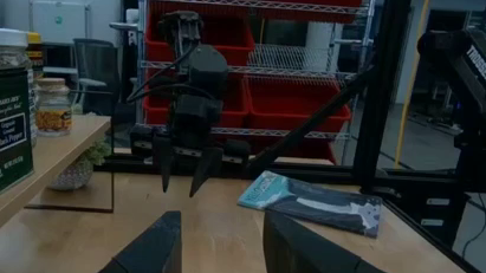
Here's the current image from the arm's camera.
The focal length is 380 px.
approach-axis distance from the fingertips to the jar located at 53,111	302 mm
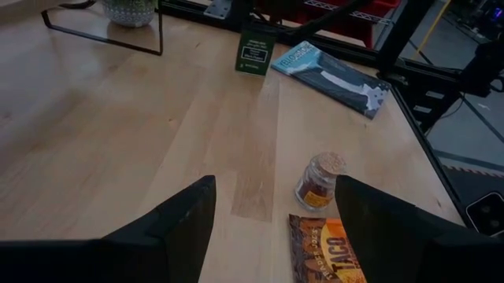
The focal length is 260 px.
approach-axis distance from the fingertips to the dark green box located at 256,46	372 mm
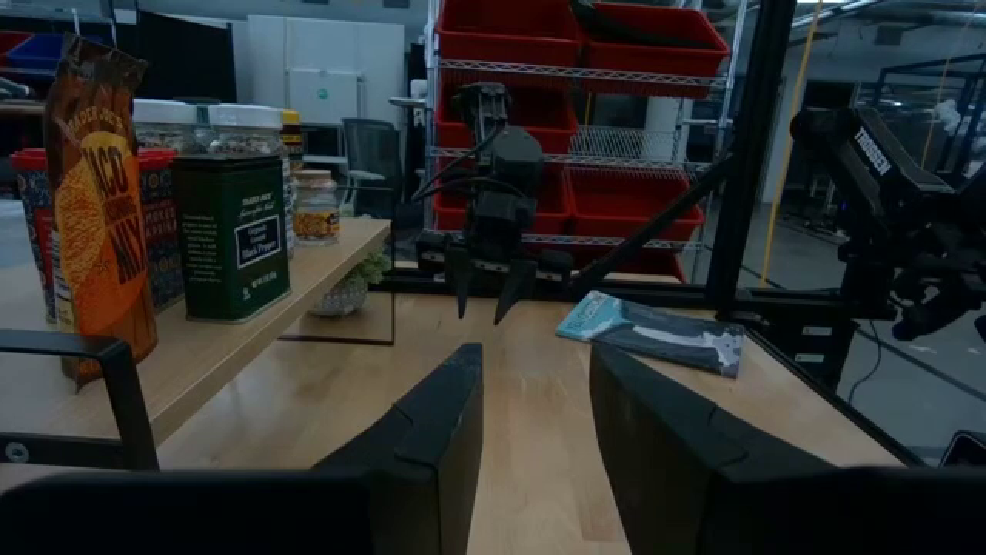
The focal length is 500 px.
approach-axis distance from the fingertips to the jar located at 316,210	302 mm
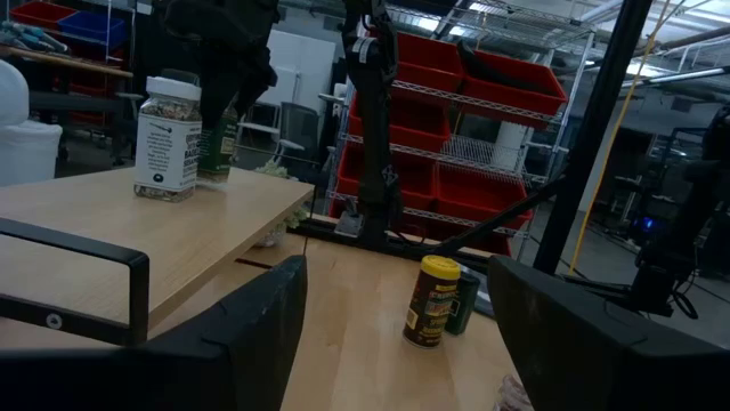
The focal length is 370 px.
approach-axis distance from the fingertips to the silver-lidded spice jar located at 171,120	228 mm
